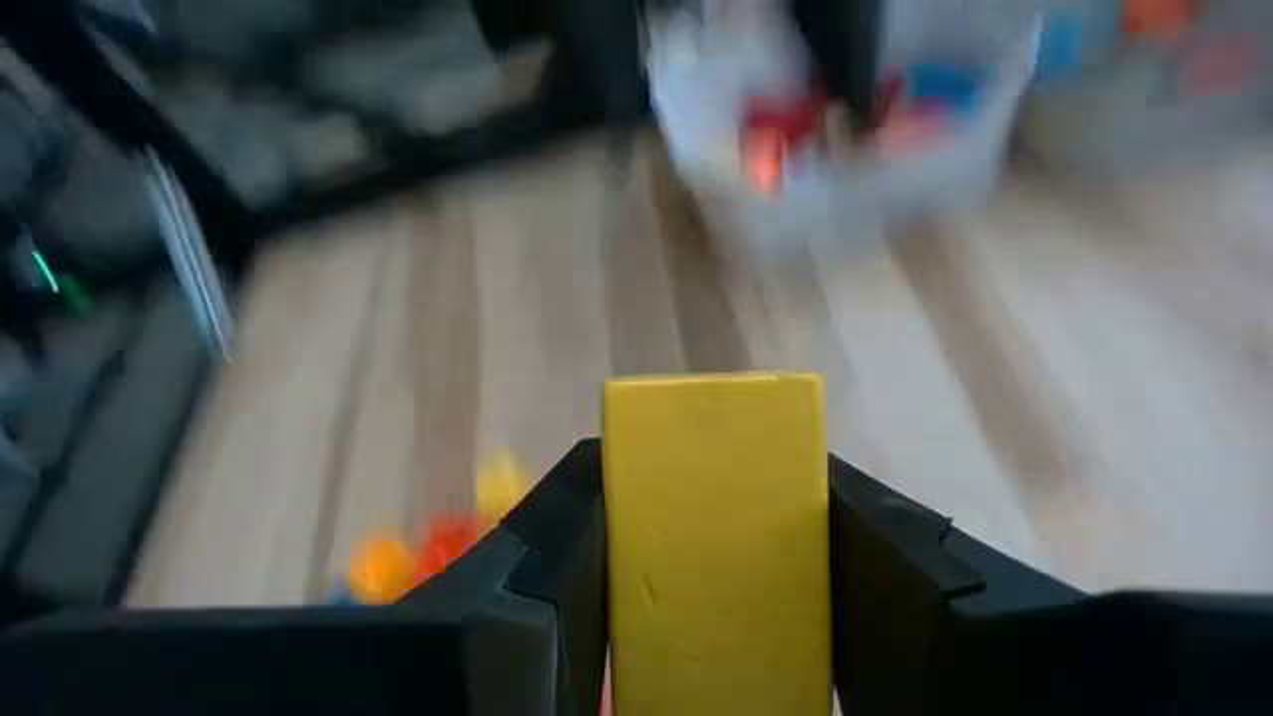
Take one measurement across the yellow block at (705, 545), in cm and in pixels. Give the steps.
True size ≈ 2.6 cm
Opposite edges: (609, 548), (826, 543)
Apparent size = √((826 - 609)² + (548 - 543)²) = 217 px
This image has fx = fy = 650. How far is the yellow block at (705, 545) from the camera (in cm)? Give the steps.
Distance from the camera = focal length · true size / apparent size = 650 · 2.6 / 217 = 7.8 cm
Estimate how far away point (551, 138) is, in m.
0.536
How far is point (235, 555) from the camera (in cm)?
38.1
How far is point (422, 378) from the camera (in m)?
0.422
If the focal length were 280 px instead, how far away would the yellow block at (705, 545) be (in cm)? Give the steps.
Distance from the camera = focal length · true size / apparent size = 280 · 2.6 / 217 = 3.4 cm
